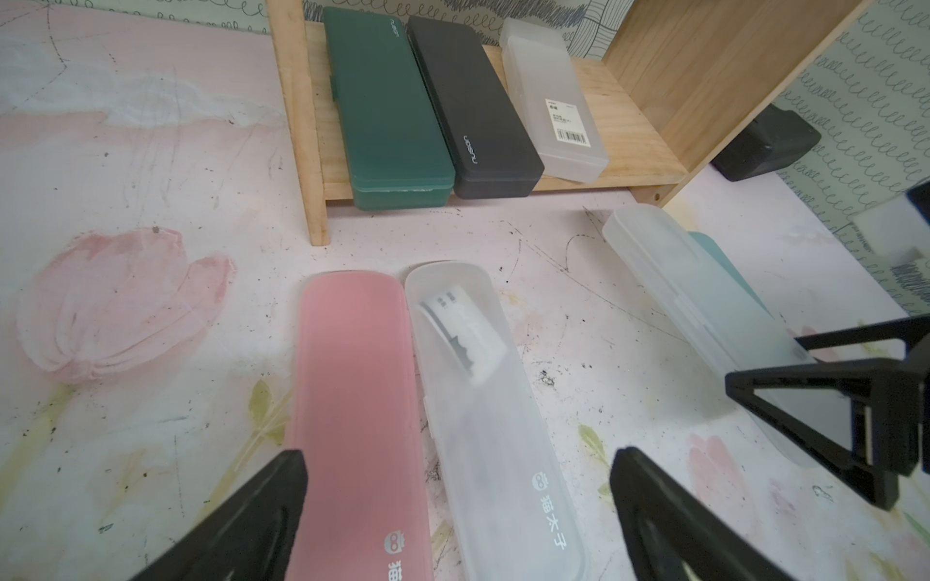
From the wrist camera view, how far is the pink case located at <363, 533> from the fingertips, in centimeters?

Roughly 12.0 centimeters.

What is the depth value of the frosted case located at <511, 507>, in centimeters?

It's about 21.2 centimeters away.

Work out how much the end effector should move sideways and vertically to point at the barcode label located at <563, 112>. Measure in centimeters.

That's 9.5 centimeters right and 8.4 centimeters up.

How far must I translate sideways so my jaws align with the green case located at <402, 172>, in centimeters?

Around 3.7 centimeters left.

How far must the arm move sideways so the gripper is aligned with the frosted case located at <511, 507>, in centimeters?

3.4 centimeters right to line up with the frosted case located at <511, 507>.

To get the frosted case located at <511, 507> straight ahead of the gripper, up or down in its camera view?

Move the hand down.

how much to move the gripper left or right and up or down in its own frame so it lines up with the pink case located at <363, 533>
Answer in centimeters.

The in-plane displacement from the gripper axis to the pink case located at <363, 533> amounts to 5.1 centimeters left and 10.2 centimeters down.

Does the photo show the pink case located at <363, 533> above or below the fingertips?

In the photo, the pink case located at <363, 533> is below the fingertips.

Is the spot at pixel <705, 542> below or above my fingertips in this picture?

In the picture, the spot at pixel <705, 542> is below the fingertips.

